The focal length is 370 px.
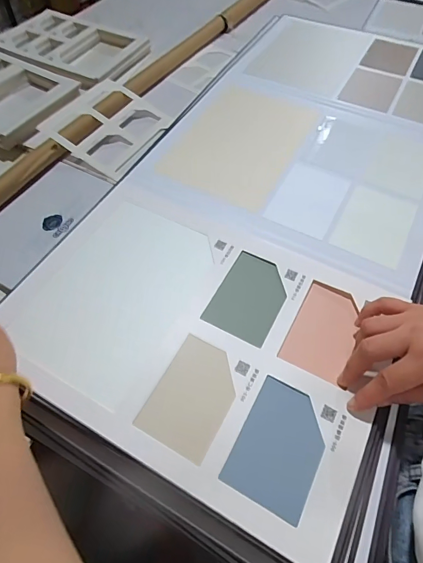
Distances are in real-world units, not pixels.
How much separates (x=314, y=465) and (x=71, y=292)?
11.31 inches

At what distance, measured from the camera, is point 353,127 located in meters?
0.551

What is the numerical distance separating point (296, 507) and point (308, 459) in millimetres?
38

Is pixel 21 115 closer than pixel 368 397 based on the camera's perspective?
No

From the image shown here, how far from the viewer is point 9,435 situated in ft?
0.830

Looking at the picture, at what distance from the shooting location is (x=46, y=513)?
223 millimetres

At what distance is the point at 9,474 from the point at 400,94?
27.83 inches

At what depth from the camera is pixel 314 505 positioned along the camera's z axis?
0.978 feet

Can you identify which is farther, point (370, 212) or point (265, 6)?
point (265, 6)

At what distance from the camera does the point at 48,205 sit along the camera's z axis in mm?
771

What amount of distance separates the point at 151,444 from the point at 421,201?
0.423m

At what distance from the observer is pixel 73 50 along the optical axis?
42.00 inches

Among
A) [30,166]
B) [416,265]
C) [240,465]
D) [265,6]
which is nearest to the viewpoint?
[240,465]

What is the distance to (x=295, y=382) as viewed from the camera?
1.141 ft

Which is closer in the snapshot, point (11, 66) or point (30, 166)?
point (30, 166)

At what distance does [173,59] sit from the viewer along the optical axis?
1081 millimetres

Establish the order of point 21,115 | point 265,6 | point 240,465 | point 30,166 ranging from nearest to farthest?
1. point 240,465
2. point 30,166
3. point 21,115
4. point 265,6

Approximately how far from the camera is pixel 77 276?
0.402 meters

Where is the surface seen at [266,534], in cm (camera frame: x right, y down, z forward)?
(4.3, 19.6, 28.7)

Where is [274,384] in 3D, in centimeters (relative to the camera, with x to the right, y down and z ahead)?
(5.9, 9.7, 34.8)

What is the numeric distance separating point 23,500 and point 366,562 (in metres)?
0.261

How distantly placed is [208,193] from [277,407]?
28.7 cm

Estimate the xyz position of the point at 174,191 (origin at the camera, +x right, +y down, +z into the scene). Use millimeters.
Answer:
(-49, -120, 486)
